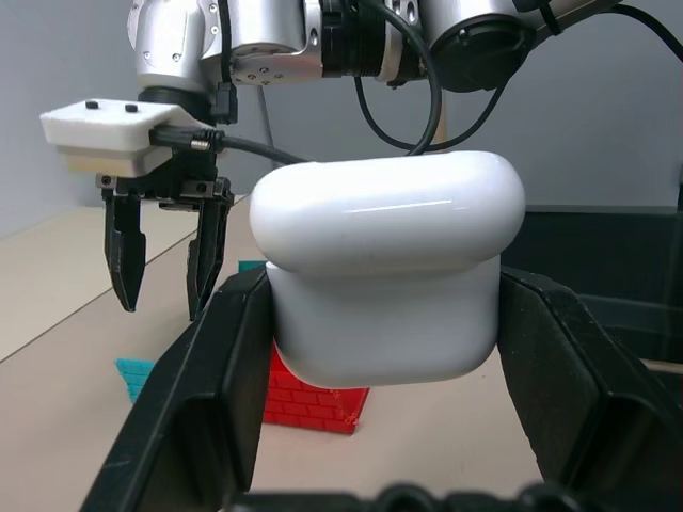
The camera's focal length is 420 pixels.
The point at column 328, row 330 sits three inches from the camera.
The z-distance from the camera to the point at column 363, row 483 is seven inches.
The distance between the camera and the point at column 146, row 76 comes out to ten inches.
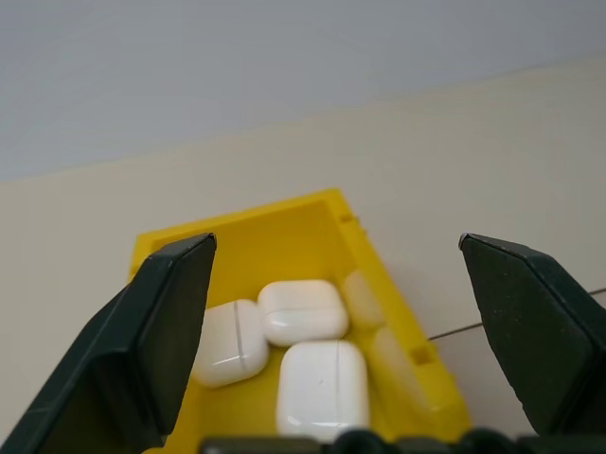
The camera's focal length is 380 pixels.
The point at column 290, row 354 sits eight inches from the camera.
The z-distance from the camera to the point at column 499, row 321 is three inches.
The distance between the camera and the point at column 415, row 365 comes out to five inches.
